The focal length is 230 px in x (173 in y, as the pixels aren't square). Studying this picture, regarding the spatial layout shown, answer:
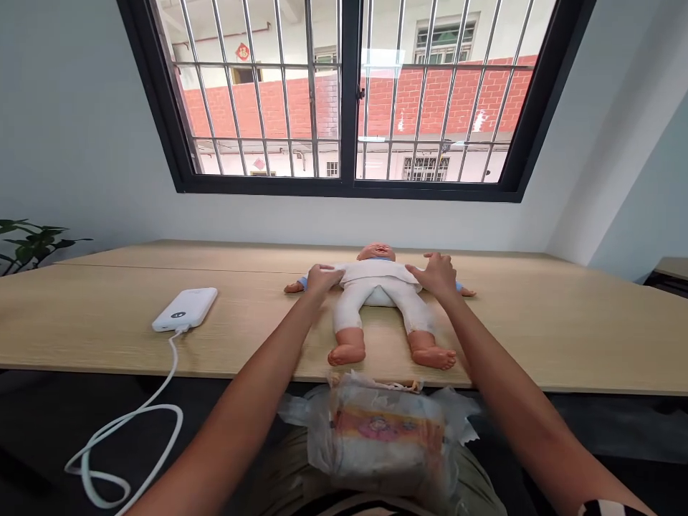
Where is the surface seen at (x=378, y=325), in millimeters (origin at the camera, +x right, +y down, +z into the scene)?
(67, 174, 435)

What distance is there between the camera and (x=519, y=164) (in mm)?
833

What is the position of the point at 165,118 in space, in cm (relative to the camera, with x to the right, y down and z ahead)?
(-63.5, -66.0, 85.9)

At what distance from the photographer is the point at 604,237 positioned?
2.453 ft

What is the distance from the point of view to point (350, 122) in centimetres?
82.4

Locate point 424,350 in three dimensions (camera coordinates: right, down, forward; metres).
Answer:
(0.119, 0.179, 0.324)

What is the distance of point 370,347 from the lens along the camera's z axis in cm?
38.5

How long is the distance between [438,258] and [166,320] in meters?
0.520

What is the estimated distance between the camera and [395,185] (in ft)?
3.134

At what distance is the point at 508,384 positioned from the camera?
0.250 meters

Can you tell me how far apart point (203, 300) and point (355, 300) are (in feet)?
1.045

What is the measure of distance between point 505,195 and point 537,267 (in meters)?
0.408

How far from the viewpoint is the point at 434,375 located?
30.8cm

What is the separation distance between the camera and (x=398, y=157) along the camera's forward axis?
4245 millimetres

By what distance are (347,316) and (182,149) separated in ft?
3.516

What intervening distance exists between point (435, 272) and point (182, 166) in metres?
1.100

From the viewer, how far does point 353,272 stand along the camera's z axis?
557mm
